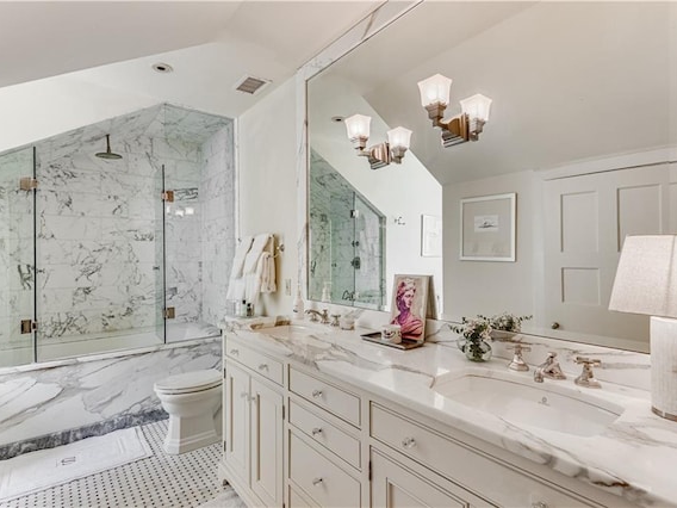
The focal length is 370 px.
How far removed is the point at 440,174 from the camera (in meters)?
1.63

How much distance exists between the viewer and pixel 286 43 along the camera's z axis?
6.87ft

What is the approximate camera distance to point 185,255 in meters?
4.01

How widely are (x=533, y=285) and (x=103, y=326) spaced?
3.95m

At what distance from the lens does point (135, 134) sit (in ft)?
11.3

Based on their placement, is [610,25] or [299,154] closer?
[610,25]

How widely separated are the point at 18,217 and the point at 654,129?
164 inches

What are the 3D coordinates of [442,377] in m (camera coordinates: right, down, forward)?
(0.34, 0.40, 1.21)

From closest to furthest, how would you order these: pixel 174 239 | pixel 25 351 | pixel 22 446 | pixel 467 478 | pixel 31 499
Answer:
pixel 467 478, pixel 31 499, pixel 22 446, pixel 25 351, pixel 174 239

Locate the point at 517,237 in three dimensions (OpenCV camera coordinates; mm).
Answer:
(668, -61, 1395)

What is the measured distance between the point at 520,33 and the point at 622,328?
1068 millimetres

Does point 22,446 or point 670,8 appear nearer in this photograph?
point 670,8

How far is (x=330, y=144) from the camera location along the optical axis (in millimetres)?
2202

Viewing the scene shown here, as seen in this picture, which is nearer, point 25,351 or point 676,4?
point 676,4

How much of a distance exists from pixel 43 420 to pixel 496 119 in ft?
10.5

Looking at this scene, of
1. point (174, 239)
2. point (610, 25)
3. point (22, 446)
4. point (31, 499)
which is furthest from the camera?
point (174, 239)

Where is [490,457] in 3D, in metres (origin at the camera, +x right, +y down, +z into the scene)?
(0.35, 0.47, 0.86)

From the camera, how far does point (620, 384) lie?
110 centimetres

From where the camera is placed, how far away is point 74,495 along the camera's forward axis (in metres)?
1.97

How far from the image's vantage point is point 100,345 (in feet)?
11.5

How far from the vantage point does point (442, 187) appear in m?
1.63

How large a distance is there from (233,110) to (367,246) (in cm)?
183

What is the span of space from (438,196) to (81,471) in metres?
2.57
